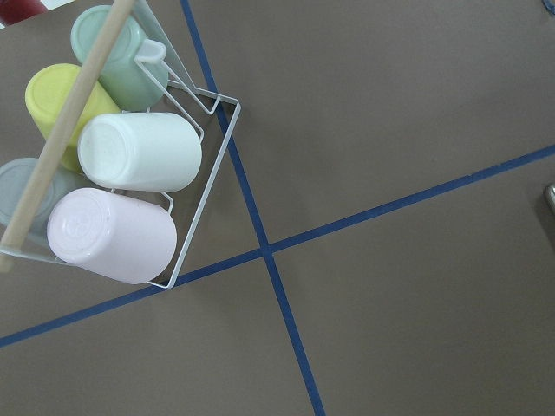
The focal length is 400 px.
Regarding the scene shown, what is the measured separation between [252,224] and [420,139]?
0.686 feet

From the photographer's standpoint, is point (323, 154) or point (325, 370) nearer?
point (325, 370)

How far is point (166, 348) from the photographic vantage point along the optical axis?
42.9cm

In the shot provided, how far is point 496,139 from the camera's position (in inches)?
17.37

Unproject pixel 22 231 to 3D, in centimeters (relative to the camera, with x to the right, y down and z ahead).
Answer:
(-18.5, 1.6, 29.1)

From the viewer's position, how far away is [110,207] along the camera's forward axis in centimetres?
29.7

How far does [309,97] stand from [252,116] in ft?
0.229

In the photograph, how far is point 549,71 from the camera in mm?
451

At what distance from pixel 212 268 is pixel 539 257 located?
34.2cm

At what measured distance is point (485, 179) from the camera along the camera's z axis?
433 mm

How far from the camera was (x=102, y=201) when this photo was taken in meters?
0.298

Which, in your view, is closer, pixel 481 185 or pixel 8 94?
pixel 481 185

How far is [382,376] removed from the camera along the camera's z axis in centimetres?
40.3

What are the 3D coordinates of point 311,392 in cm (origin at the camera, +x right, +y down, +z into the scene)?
(3.4, 18.4, 40.7)

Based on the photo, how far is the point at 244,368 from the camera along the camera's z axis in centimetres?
41.7

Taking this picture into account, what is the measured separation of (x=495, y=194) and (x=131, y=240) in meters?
0.366

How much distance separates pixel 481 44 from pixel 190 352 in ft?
1.561

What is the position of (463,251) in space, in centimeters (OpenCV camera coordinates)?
(19.3, 4.3, 42.0)

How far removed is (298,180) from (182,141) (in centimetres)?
14.9

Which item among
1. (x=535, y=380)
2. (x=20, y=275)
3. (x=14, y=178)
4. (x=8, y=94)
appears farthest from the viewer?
(x=8, y=94)

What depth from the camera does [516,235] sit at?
41.8cm

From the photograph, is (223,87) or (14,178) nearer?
(14,178)

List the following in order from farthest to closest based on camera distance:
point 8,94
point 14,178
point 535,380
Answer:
1. point 8,94
2. point 535,380
3. point 14,178
